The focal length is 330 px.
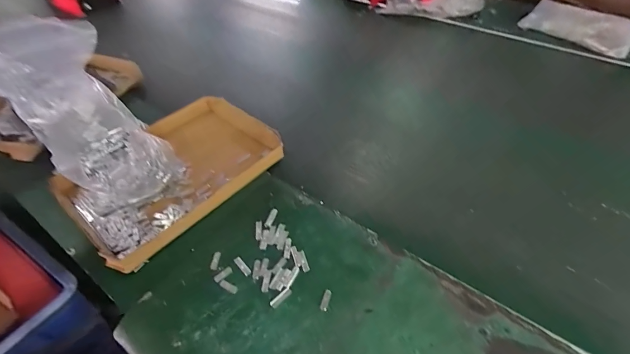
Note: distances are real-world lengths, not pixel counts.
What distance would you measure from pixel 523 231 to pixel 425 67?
0.66 metres

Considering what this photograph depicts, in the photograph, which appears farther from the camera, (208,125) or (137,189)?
(208,125)

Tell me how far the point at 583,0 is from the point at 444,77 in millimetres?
516

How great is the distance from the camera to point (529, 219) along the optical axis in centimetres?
113.2

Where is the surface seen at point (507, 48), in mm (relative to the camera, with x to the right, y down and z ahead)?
(592, -393, 1008)

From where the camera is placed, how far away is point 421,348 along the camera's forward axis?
15.01 inches

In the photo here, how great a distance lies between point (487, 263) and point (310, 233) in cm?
100.9

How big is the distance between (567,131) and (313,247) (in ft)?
3.29

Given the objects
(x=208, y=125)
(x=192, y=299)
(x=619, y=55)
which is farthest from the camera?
(x=619, y=55)

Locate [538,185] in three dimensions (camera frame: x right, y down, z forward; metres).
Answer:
(0.761, 0.029, 1.118)

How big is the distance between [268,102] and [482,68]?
0.94 m

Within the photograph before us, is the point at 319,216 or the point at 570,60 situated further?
the point at 570,60

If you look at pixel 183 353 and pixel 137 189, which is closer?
pixel 183 353

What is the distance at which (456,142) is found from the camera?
1.22 m

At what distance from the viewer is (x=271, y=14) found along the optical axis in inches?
49.80

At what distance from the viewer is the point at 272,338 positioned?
1.290 feet

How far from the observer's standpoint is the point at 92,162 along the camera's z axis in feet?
1.60

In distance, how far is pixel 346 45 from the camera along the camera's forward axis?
128.5 centimetres

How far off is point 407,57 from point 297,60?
20.73 inches

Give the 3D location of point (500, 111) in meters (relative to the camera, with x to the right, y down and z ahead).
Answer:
(0.628, -0.220, 1.111)

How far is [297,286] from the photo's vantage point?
435 mm

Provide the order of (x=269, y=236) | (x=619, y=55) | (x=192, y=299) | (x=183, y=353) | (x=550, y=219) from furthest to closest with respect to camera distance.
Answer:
(x=550, y=219)
(x=619, y=55)
(x=269, y=236)
(x=192, y=299)
(x=183, y=353)

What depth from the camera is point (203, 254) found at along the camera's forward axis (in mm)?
461
